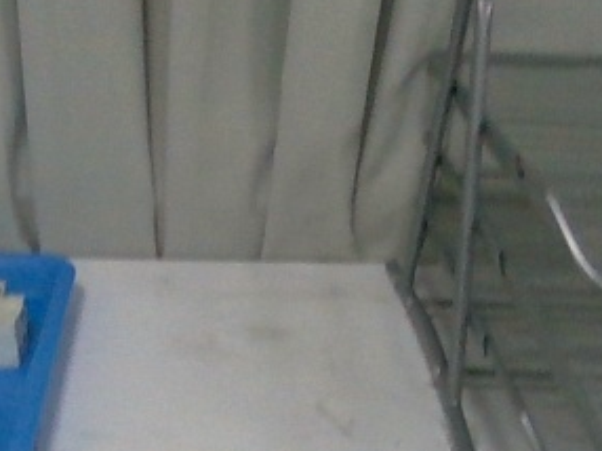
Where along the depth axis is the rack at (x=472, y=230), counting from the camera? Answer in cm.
51 cm

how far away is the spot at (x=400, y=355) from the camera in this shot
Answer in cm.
63 cm

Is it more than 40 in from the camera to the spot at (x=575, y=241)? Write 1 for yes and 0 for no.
0

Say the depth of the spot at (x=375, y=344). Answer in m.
0.64 m

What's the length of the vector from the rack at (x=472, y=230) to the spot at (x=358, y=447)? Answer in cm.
15 cm

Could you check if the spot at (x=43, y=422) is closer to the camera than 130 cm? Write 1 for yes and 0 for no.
1

